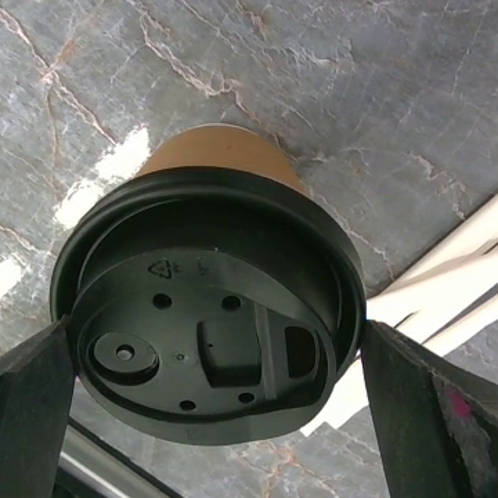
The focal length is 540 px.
- Tell me how wide the black lid is.
1. 8.4 centimeters 2. 1.8 centimeters 3. 3.9 centimeters 4. 0.8 centimeters
- 1
- I want to know how far the black lid is from the camera.
1. 12.6 centimeters 2. 8.0 centimeters
- 1
